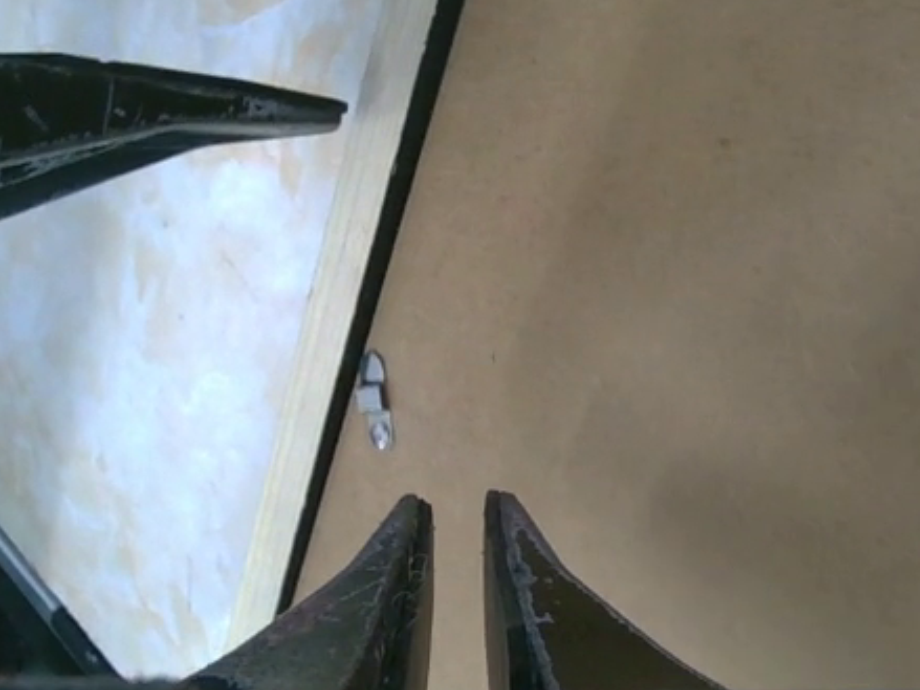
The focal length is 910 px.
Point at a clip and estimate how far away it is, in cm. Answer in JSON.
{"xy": [376, 399], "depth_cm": 21.5}
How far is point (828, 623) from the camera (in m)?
0.159
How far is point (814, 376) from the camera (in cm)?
15.6
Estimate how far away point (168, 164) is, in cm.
27.2
